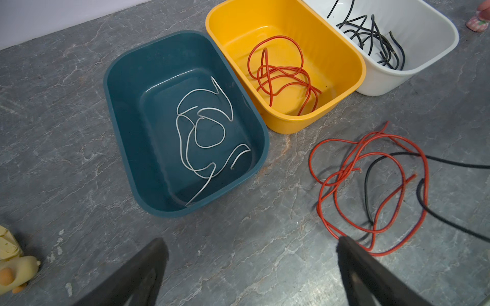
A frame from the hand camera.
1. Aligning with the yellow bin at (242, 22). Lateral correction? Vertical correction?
Translate 0.6 cm to the left and 14.4 cm up.
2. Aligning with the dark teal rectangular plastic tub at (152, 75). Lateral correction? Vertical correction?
Translate 15.9 cm to the left and 6.3 cm up.
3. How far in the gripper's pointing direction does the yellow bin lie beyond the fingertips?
Still 33.4 cm.
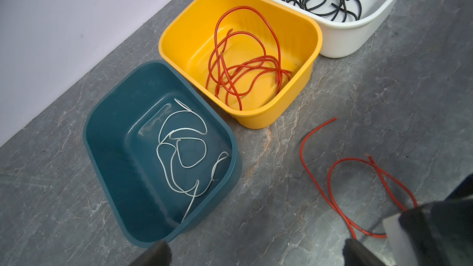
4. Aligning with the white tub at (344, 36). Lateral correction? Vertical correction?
Translate 12.5 cm to the right and 11.1 cm up.
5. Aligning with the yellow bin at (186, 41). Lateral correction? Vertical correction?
Translate 11.9 cm to the left and 11.2 cm up.
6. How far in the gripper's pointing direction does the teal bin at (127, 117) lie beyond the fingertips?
Still 24.4 cm.
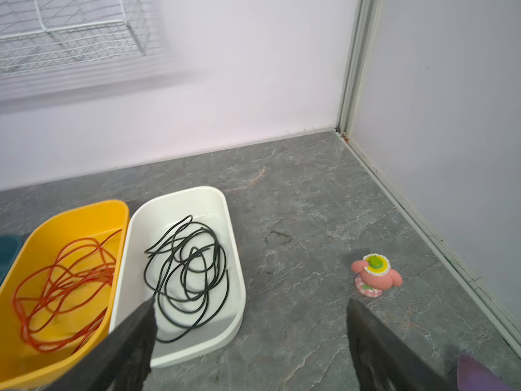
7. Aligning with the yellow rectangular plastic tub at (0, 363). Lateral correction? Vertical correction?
Translate 31.1 cm to the left and 21.9 cm down.
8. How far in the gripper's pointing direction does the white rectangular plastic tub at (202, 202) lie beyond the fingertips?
Still 30.2 cm.
